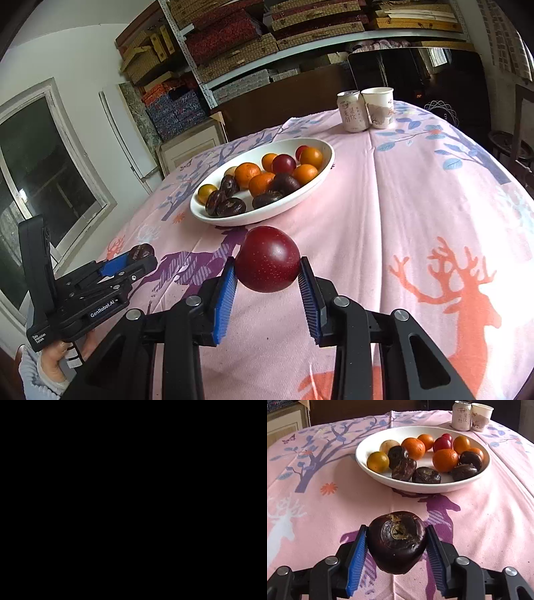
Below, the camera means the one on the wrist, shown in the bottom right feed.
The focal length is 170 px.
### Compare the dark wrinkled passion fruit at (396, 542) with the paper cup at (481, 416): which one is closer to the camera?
The dark wrinkled passion fruit

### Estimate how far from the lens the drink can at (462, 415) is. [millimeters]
440 mm

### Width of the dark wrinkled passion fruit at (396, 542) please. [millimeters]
40 mm

